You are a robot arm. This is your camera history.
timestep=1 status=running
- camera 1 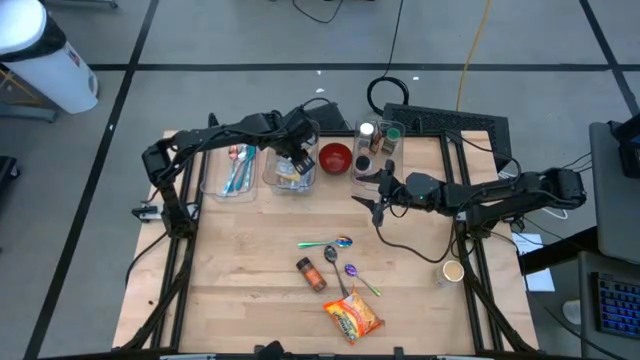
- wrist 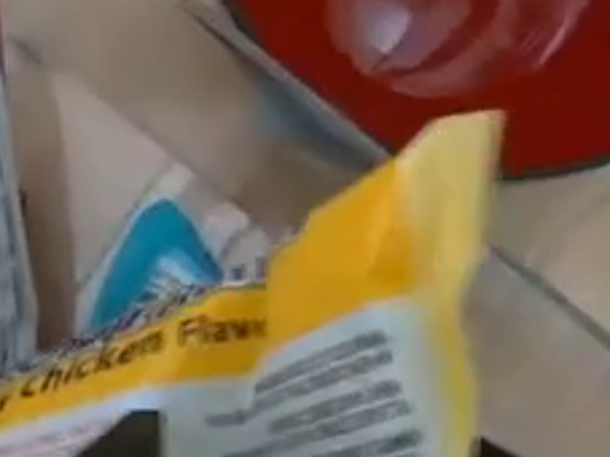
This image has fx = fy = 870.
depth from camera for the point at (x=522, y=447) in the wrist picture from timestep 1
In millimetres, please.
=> About 229 mm.
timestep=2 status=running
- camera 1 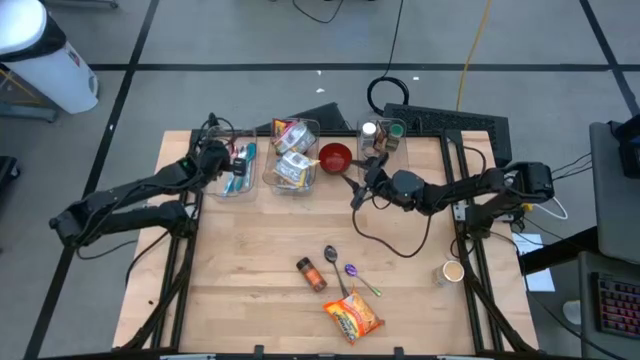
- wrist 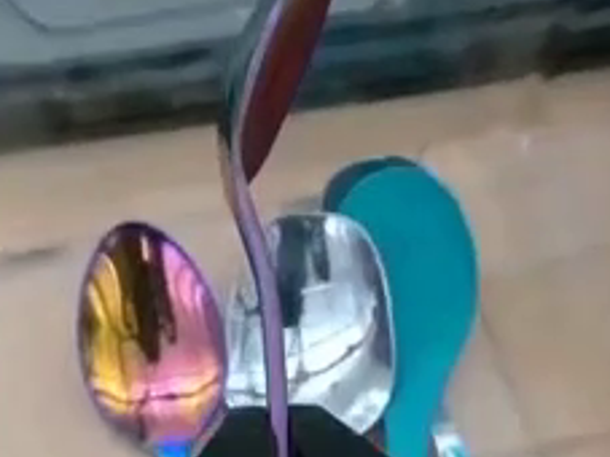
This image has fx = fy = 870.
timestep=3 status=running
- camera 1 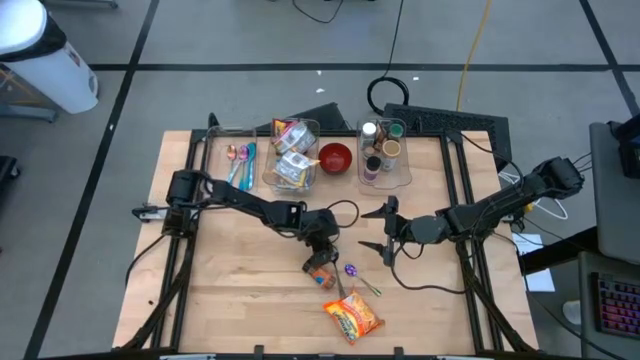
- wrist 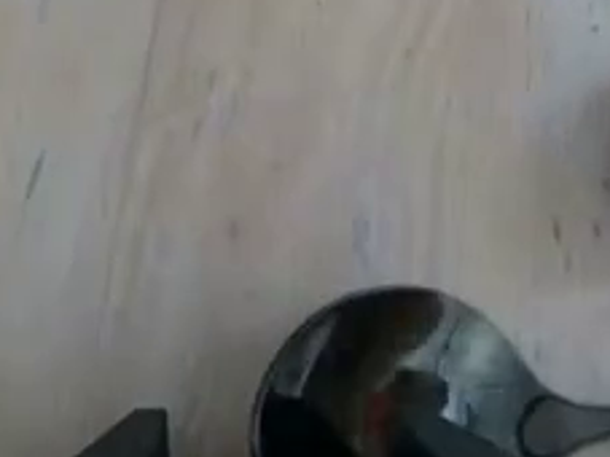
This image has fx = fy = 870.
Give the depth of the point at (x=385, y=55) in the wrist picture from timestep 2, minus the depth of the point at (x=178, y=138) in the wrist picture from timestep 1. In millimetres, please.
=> 36 mm.
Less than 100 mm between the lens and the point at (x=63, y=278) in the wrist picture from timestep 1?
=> No.
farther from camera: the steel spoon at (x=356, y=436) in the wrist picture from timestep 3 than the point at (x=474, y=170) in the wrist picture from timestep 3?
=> No.
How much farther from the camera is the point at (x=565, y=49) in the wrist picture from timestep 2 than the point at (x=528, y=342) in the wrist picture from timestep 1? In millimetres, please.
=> 48 mm.
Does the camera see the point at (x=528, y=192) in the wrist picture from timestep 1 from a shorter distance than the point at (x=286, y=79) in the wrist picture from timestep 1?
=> No.
